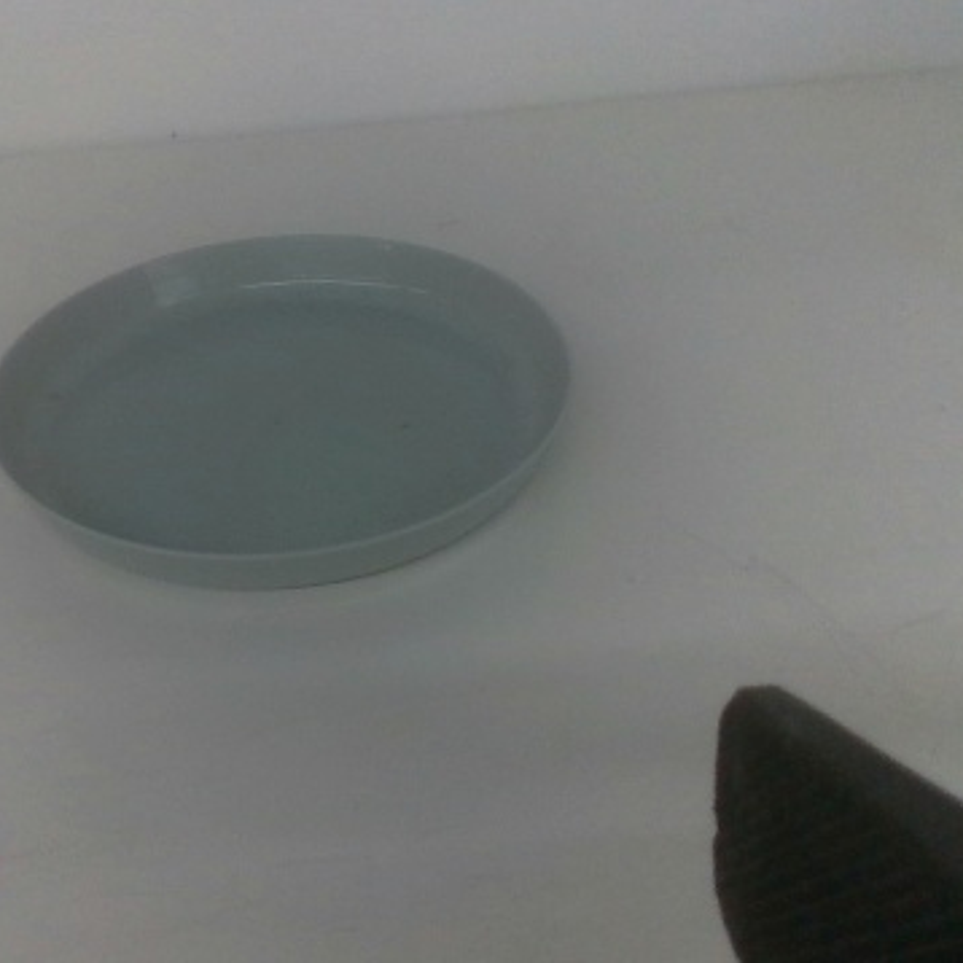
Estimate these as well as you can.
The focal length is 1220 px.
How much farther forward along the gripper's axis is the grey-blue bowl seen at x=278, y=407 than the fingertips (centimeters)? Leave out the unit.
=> 28.7
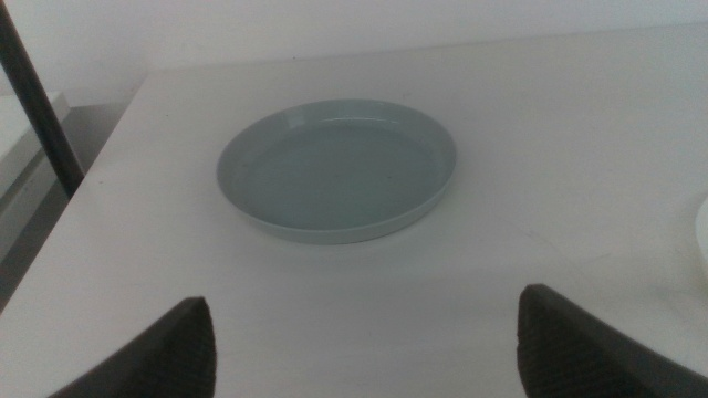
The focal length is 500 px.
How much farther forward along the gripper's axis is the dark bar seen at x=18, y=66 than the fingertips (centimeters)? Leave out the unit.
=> 27.9
